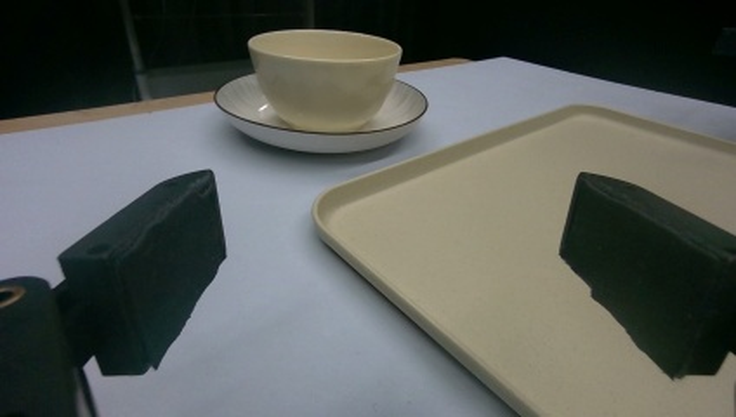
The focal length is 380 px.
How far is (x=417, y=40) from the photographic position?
1459 millimetres

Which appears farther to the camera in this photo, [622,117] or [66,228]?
[622,117]

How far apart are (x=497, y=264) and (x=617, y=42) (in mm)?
837

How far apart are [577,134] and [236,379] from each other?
0.370m

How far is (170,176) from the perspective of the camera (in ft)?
0.837

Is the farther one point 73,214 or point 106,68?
point 106,68

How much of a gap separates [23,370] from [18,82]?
1.255 m

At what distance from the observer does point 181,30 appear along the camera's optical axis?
1475 millimetres

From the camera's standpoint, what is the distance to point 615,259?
7.7 cm

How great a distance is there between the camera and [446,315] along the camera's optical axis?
0.164 meters

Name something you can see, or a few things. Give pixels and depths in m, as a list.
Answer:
- bowl [325, 73]: 0.257 m

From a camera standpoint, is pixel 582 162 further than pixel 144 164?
Yes

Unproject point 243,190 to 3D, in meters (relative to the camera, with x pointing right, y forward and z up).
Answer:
(-0.081, 0.246, 0.012)

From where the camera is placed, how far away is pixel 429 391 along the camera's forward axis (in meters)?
0.137

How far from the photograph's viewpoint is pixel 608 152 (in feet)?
1.111

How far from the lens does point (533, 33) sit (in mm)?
966

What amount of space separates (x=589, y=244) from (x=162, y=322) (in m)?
0.088

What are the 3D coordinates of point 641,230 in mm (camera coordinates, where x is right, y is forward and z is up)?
(52, 71, -4)
